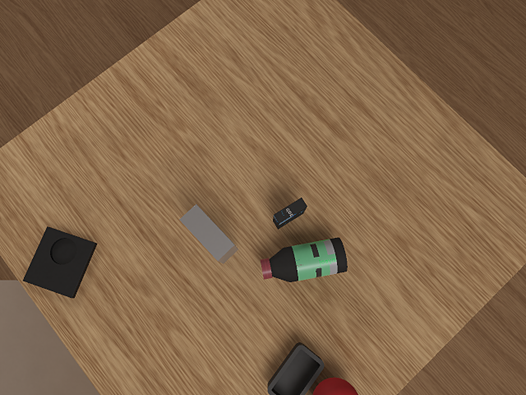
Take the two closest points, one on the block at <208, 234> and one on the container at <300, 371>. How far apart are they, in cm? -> 16.2
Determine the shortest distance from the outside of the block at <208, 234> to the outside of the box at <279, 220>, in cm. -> 7.0
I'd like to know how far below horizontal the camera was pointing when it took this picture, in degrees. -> 77
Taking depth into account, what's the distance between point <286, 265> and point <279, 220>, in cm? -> 6.4
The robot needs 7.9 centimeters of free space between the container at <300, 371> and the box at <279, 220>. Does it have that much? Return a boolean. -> true
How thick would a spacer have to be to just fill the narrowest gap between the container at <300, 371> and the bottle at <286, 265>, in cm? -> 8.9
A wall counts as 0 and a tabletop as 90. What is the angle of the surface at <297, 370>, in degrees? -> 90
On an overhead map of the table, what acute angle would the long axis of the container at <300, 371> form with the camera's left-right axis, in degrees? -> 52
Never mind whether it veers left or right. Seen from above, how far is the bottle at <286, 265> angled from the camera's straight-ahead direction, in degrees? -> 81
